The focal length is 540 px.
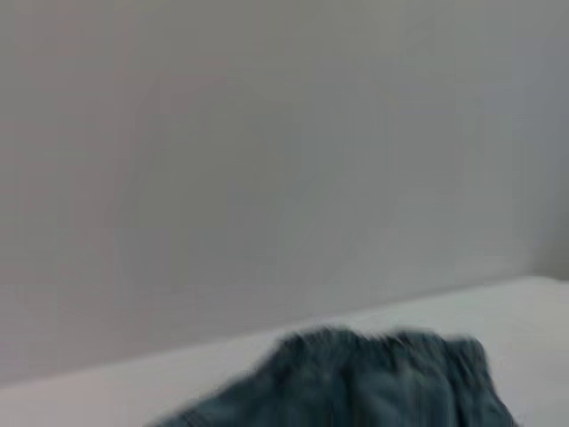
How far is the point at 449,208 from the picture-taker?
0.586 meters

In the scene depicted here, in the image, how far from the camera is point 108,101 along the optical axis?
1.283 feet

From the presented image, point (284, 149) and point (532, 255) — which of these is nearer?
point (284, 149)

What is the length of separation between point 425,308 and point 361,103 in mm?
211

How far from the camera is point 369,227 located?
54.0cm

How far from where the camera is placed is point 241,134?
44.9cm

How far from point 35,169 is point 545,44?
531 millimetres

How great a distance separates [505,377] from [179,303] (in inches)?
10.44

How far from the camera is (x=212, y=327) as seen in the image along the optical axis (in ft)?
1.572

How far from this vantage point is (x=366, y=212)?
0.534 meters

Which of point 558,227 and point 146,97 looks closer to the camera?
point 146,97

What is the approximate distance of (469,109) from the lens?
566 millimetres

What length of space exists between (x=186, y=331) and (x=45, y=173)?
0.176 meters

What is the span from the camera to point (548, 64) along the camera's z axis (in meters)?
0.606

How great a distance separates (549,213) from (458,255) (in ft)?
0.489

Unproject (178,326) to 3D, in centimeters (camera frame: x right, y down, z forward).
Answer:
(-8.6, 9.4, 46.4)

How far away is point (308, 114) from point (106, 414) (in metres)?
0.285

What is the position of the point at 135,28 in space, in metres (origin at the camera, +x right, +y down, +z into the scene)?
(-0.101, -0.133, 0.385)

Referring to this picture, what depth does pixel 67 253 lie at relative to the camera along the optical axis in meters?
0.405

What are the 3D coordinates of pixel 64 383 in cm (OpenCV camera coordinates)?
(-16.1, 12.7, 41.3)

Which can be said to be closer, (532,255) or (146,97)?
(146,97)
